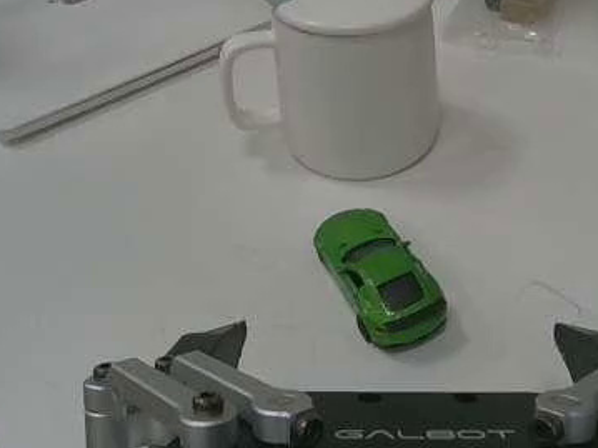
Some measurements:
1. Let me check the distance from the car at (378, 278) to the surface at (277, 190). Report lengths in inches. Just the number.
4.2
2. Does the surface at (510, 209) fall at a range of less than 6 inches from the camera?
no
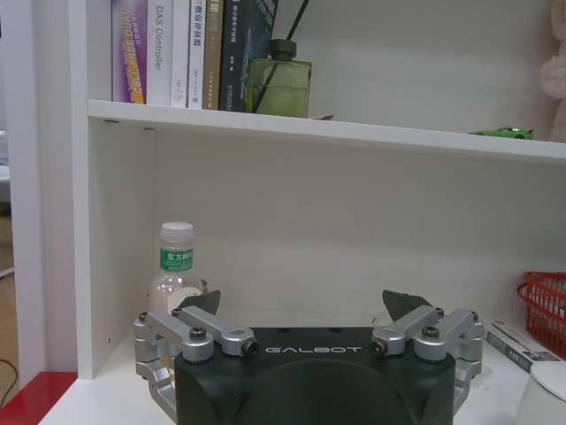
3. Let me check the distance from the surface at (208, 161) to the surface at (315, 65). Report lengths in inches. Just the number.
10.1
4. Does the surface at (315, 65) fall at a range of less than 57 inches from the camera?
yes
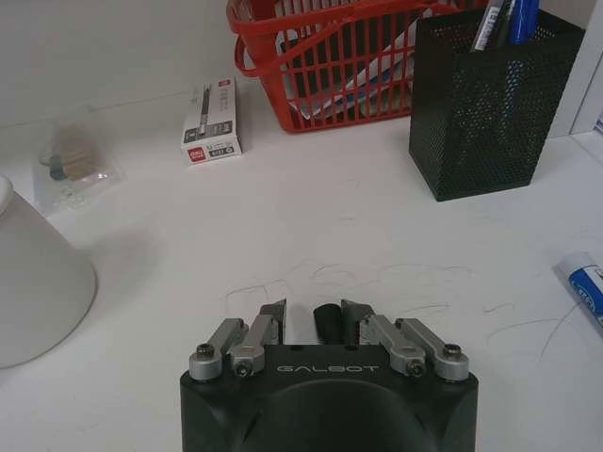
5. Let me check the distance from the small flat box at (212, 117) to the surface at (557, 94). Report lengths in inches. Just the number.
12.0
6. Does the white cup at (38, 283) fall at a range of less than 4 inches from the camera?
no
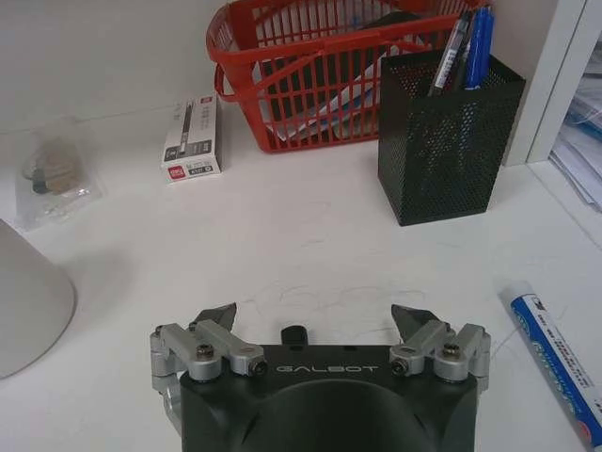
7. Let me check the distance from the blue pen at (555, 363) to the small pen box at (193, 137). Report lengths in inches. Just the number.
14.6
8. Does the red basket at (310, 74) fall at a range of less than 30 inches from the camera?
yes
